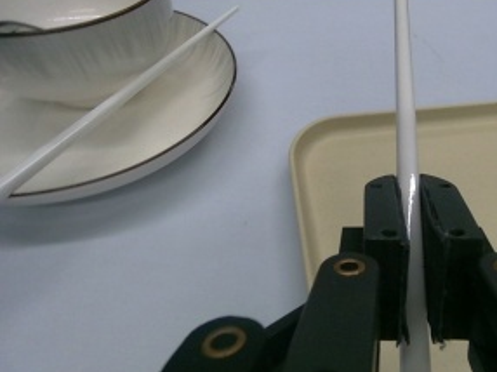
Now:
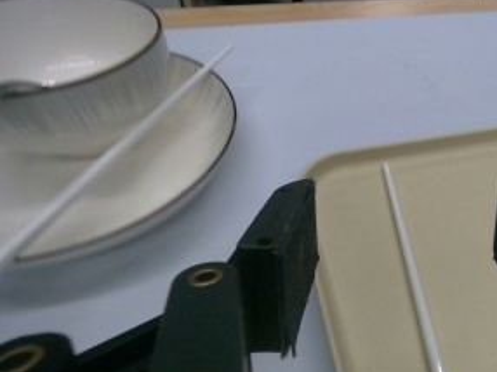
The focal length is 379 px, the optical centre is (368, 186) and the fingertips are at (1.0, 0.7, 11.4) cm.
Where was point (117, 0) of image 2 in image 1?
out of view
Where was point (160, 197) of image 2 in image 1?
[157, 149]
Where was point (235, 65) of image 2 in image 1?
[243, 28]
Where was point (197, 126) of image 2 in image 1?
[198, 84]
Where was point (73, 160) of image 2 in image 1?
[74, 110]
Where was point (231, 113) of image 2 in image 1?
[231, 74]
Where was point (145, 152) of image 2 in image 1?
[145, 106]
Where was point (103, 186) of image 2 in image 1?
[100, 136]
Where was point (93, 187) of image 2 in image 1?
[89, 135]
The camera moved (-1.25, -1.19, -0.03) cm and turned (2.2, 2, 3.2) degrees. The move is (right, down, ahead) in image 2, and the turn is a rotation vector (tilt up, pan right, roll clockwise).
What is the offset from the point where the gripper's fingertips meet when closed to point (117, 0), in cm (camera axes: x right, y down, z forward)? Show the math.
Same point in image 1: out of view, so can't triangulate
Estimated depth ≈ 23.7 cm
Right of the camera ≈ -15.9 cm
Down from the camera ≈ -11.8 cm
From the fingertips = (right, down, depth) − fingertips = (-15.9, -11.8, 23.7) − (1.0, 0.7, 11.4) = (-16.9, -12.5, 12.3) cm
Is that point where the fingertips would close? no
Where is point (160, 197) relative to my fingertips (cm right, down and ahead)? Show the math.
Same point in image 1: (157, 149)
Lens distortion: small
With the camera's turn undone = (157, 149) rotated by (-2.2, -2, -3.2) degrees = (138, 175)
Disparity in x = 138 − 160 = -22 px
Pixels from centre = 138 − 368 = -230 px
Depth = (focal length × move right − pixels from centre × move ahead) / disparity = (379 × (-1.25) − (-230) × (-0.03)) / (-22) = (-473.75 − 6.9) / (-22) = -480.65 / (-22) = 21.8 cm
Right of the camera = (x − centre x) × depth / focal length = (160 − 368) × 21.8 / 379 = -12.0 cm
Down from the camera = (y − centre y) × depth / focal length = (197 − 186) × 21.8 / 379 = 0.6 cm
From the fingertips = (right, down, depth) − fingertips = (-12.0, 0.6, 21.8) − (1.0, 0.7, 11.4) = (-13.0, -0.1, 10.4) cm
Is that point where the fingertips would close? no
